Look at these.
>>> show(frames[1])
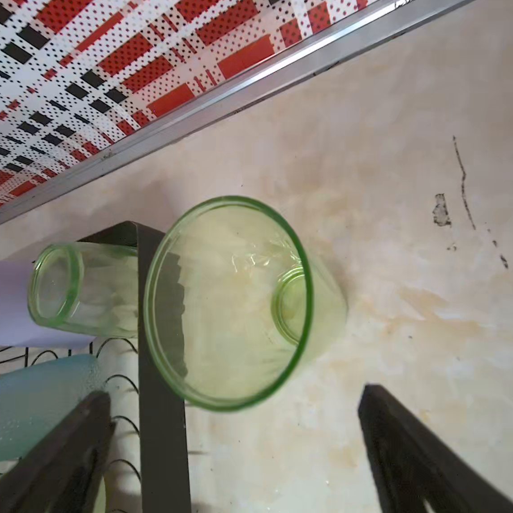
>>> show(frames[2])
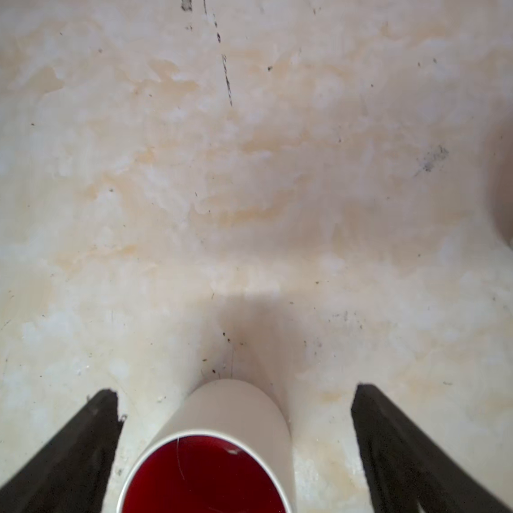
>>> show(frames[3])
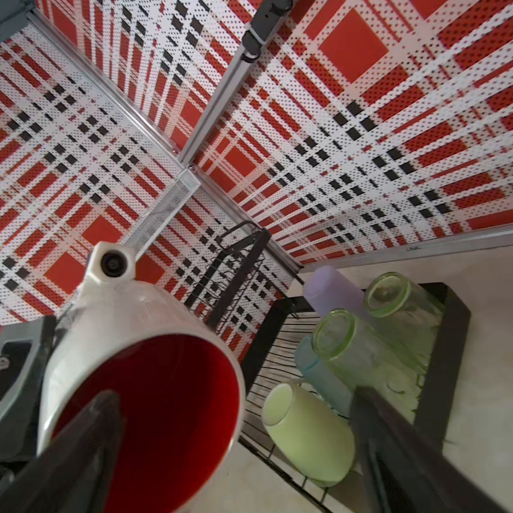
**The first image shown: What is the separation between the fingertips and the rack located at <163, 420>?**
Estimated at 0.175 meters.

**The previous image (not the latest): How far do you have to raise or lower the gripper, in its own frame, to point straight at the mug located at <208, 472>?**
0.140 meters down in the wrist view.

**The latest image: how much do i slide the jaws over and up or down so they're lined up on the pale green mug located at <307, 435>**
Slide 0.088 meters right and 0.266 meters down.

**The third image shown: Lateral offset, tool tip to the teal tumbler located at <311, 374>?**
That's 0.105 meters right.

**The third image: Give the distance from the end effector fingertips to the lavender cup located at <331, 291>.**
Around 0.372 meters to the lavender cup located at <331, 291>.

